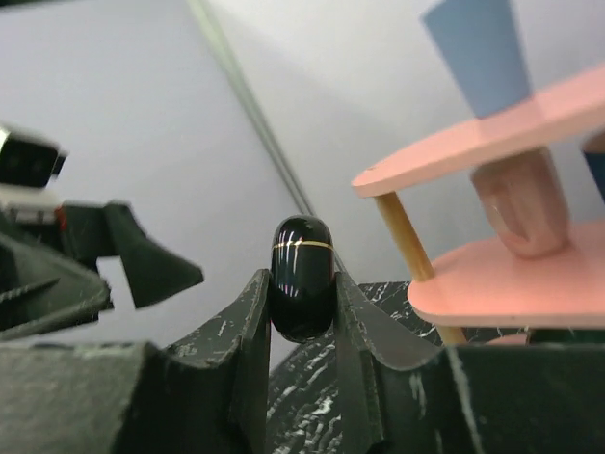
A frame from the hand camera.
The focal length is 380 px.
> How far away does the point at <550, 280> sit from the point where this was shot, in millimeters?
370 mm
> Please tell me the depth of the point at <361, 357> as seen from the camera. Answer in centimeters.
7.0 cm
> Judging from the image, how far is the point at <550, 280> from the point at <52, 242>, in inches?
17.9 in
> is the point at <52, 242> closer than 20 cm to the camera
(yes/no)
no
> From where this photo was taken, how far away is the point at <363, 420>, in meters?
0.064 m
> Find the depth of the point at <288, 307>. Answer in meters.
0.117 m
